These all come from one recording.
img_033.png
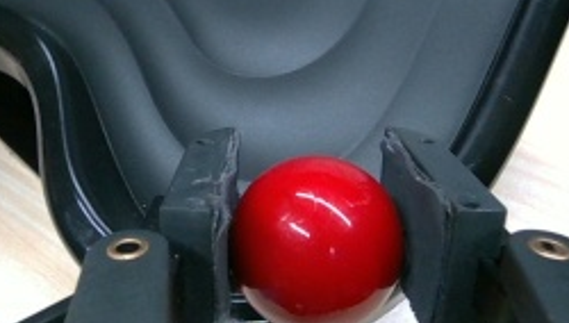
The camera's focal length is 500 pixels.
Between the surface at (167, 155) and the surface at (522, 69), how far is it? Roughly 4.4 in.
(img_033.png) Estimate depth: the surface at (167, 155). Roughly 6.7 in.
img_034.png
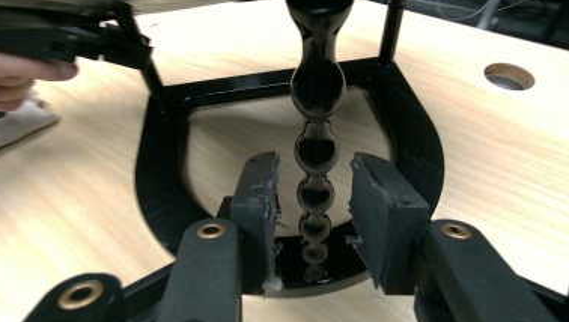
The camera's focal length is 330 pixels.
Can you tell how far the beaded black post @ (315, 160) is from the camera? Roughly 4.1 in.
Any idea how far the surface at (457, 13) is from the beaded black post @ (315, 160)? Roughly 76.0 in.
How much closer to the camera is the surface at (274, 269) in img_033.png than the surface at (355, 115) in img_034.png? 9.5 in.
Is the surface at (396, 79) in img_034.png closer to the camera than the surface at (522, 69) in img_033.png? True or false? False.
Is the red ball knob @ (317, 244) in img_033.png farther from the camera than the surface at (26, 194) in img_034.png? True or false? False.
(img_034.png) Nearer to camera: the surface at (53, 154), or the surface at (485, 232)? The surface at (485, 232).
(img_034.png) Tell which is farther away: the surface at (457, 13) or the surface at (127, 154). The surface at (457, 13).
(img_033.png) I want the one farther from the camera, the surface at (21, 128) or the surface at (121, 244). The surface at (21, 128).
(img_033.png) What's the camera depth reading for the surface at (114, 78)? Roughly 6.9 in.
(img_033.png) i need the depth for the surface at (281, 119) Roughly 6.5 in.
